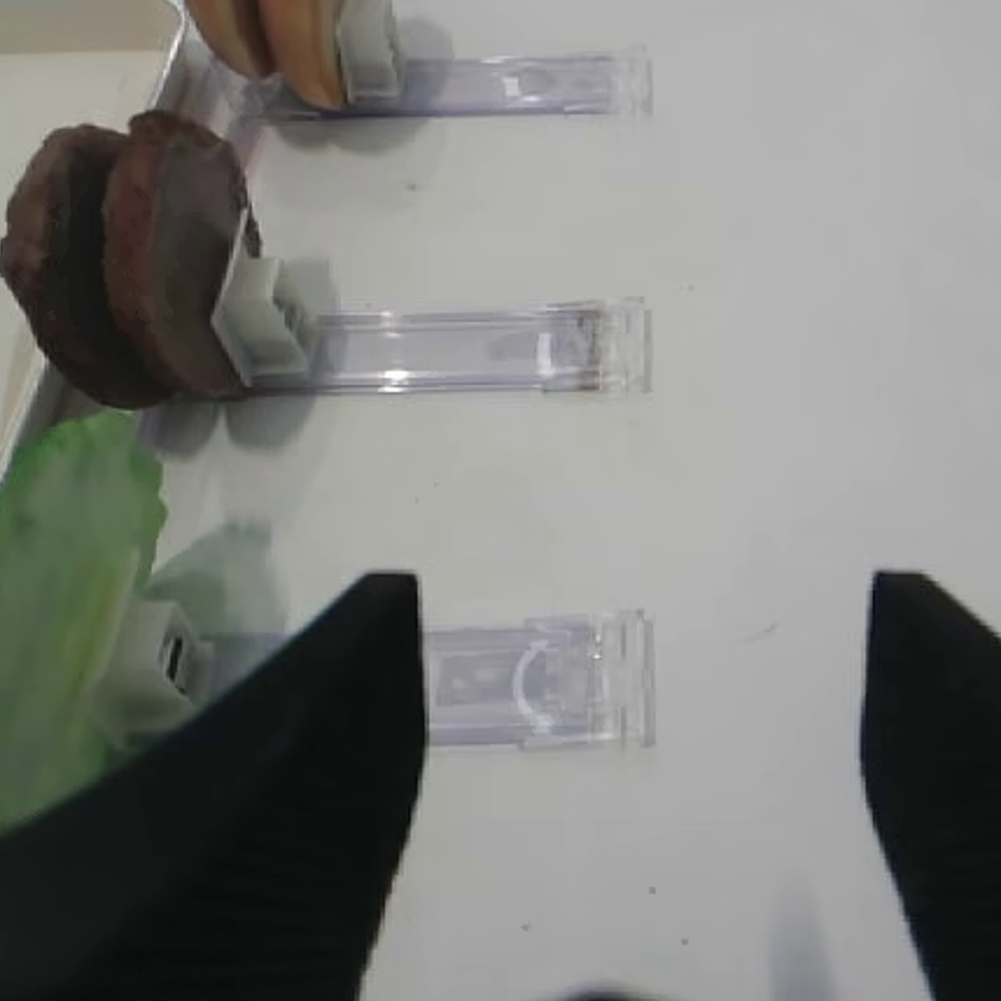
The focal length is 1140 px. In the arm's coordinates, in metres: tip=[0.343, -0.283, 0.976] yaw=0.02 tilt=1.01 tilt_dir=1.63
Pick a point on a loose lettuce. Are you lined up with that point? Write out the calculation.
Loose lettuce: at (45, 589)
Spot straight below the gripper: (675, 979)
Offset right in the image ≈ -0.131 m
Offset up in the image ≈ 0.061 m
Image right, in the arm's axes = (cos(yaw), sin(yaw)) = (cos(0.02), sin(0.02)) = (1.000, 0.020)
Image up, in the arm's axes = (-sin(yaw), cos(yaw)) = (-0.020, 1.000)
Move = offset right × image right + offset up × image up = -0.131 × (1.000, 0.020) + 0.061 × (-0.020, 1.000) = (-0.132, 0.058) m
Target = tip + move = (0.343, -0.283) + (-0.132, 0.058) = (0.211, -0.225) m
Distance to move = √((-0.132)² + 0.058²) = 0.144 m
Lined up (within 0.02 m)? 0.144 ≥ 0.02, so no
